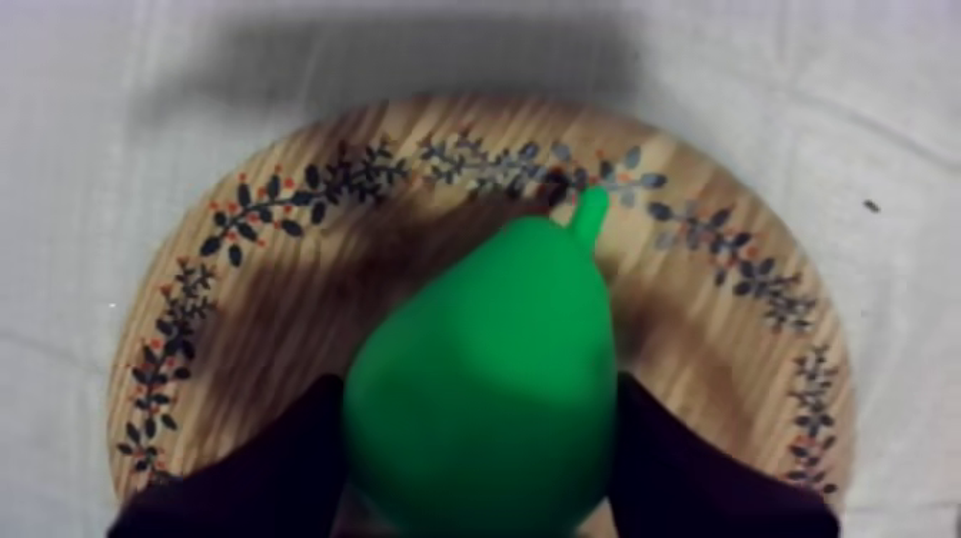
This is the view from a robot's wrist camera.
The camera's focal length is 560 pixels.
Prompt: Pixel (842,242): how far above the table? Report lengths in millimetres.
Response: 0

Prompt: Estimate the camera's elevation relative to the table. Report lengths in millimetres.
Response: 180

